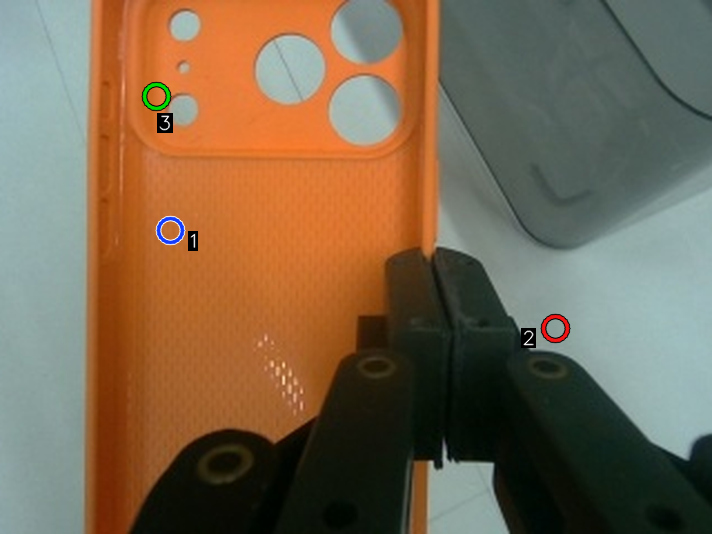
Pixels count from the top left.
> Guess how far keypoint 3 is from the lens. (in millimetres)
Estimated at 99 mm.
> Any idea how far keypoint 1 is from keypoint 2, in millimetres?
Best guess: 152 mm.
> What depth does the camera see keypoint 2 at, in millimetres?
191 mm.
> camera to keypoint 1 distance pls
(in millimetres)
It's roughly 99 mm from the lens.
